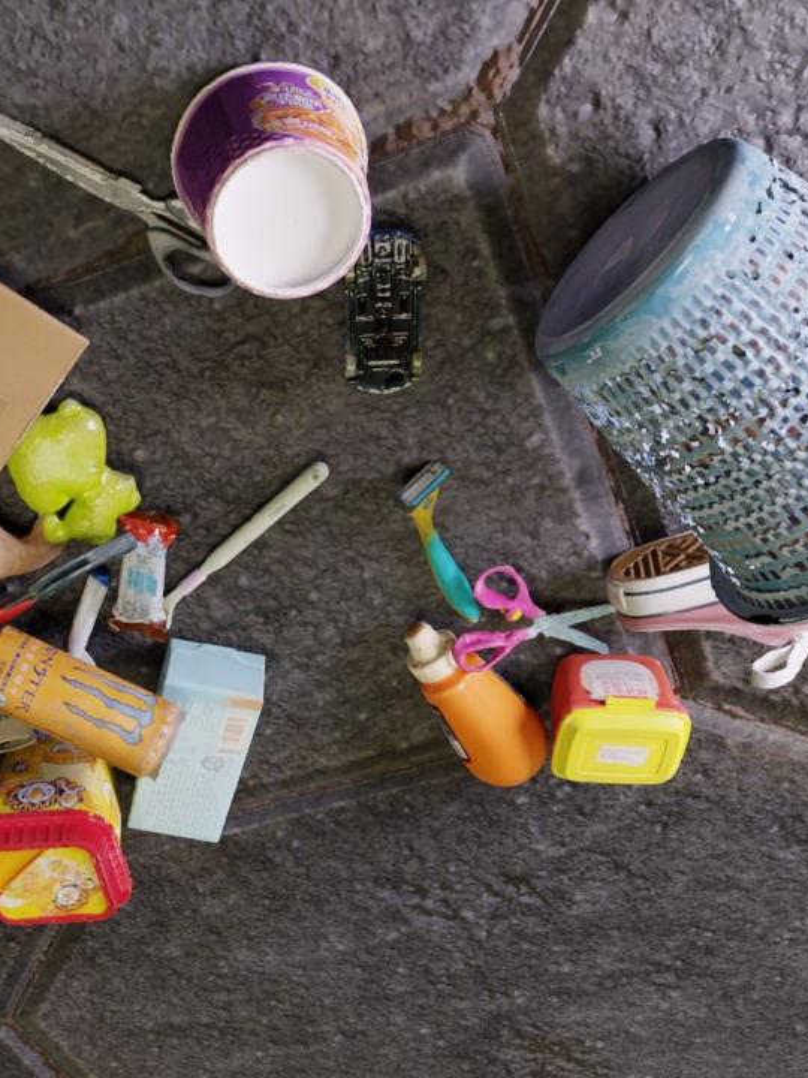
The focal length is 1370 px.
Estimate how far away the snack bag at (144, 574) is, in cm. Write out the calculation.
Endpoints: (150, 511), (138, 632)
Real size ≈ 8.4 cm
Size in the image = √((150 − 138)² + (632 − 511)²) = 122 px
Depth = focal length × real size / size in the image = 1370 × 8.4 / 122 = 94.3 cm
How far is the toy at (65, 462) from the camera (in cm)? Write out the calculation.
Endpoints: (39, 416), (106, 541)
Real size ≈ 9.3 cm
Size in the image = √((106 − 39)² + (541 − 416)²) = 142 px
Depth = focal length × real size / size in the image = 1370 × 9.3 / 142 = 89.7 cm
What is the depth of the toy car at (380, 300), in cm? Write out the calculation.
Endpoints: (388, 226), (387, 393)
Real size ≈ 9.9 cm
Size in the image = √((388 − 387)² + (393 − 226)²) = 167 px
Depth = focal length × real size / size in the image = 1370 × 9.9 / 167 = 81.2 cm
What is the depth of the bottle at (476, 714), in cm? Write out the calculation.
Endpoints: (405, 632), (538, 773)
Real size ≈ 14.2 cm
Size in the image = √((538 − 405)² + (773 − 632)²) = 194 px
Depth = focal length × real size / size in the image = 1370 × 14.2 / 194 = 100.3 cm
